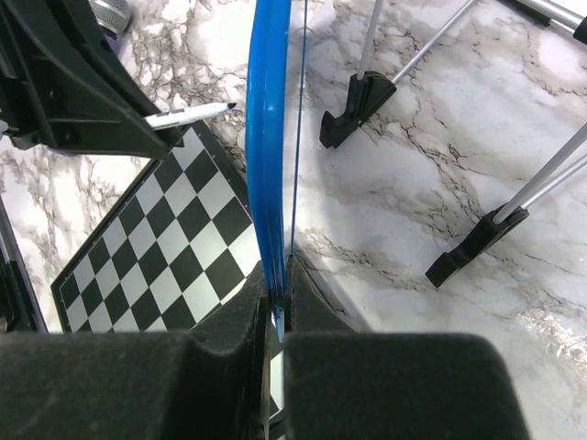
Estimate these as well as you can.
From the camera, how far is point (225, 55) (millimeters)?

The depth is 414 mm.

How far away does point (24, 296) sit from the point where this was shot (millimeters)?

It's 544 mm away.

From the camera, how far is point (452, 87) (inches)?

I'd say 11.0 in.

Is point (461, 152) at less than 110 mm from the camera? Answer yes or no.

no

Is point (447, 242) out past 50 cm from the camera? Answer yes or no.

no

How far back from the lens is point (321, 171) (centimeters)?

Estimated at 32.7 cm.

